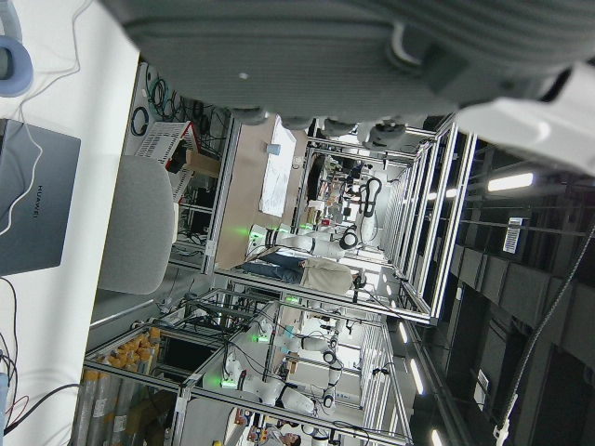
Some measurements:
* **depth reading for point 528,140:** 0.11 m
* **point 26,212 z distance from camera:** 0.90 m
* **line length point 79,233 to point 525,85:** 1.07 m
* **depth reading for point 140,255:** 1.18 m
